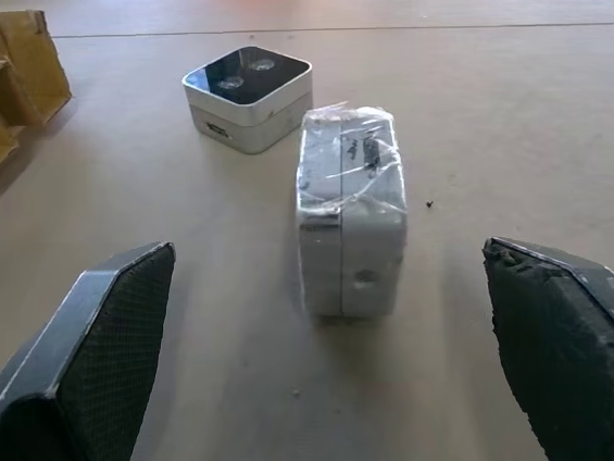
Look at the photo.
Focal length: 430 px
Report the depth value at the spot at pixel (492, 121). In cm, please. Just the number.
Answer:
16.9
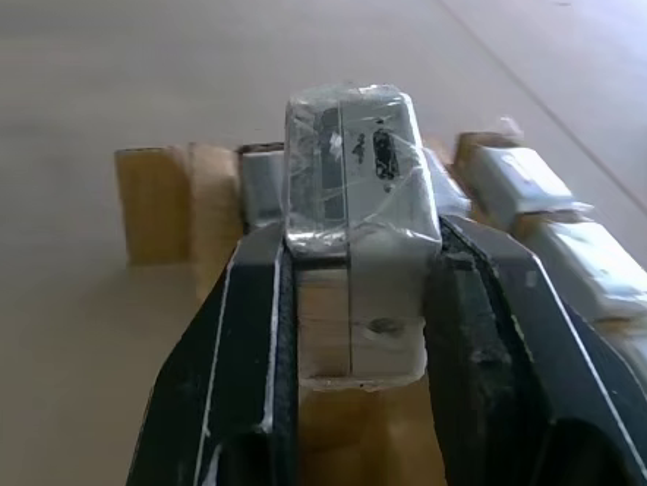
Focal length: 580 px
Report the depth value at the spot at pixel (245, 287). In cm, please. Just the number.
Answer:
7.6
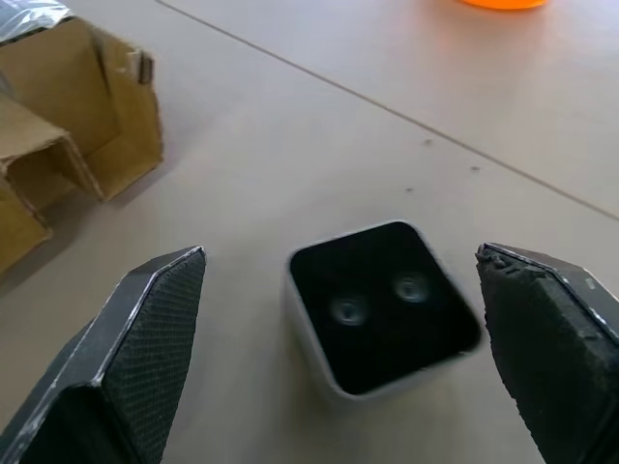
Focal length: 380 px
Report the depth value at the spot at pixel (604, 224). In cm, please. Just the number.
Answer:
13.6
